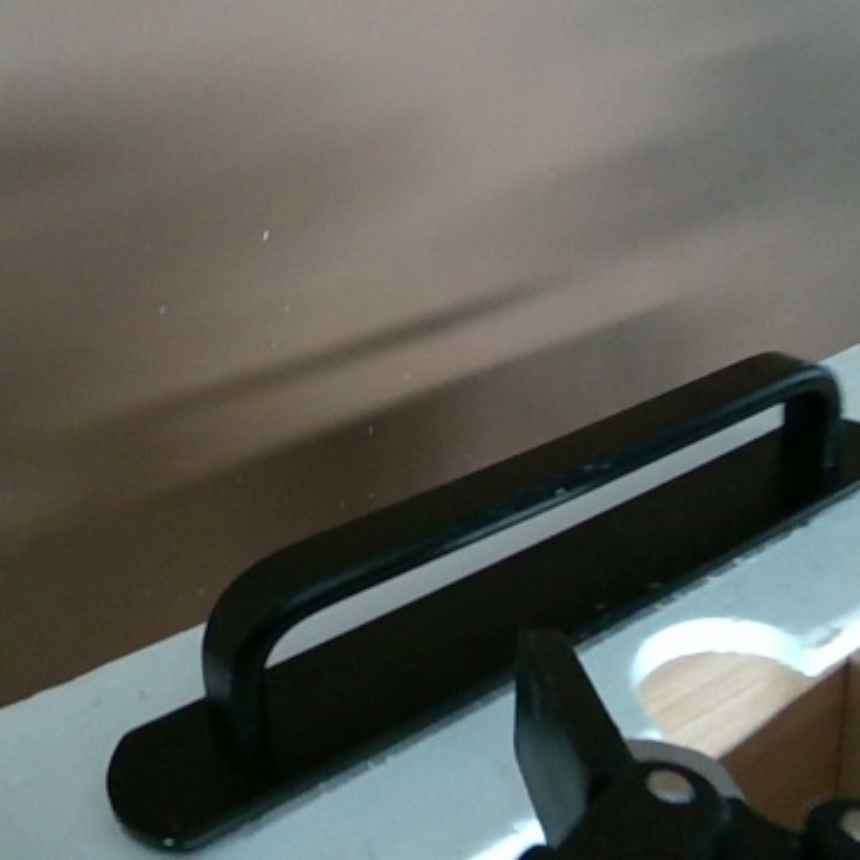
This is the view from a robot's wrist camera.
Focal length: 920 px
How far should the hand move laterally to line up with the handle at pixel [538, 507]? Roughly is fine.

Maybe 2 inches right.

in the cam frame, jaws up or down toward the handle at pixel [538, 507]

Needs to go up.

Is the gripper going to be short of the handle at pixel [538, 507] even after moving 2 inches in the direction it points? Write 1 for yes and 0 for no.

0

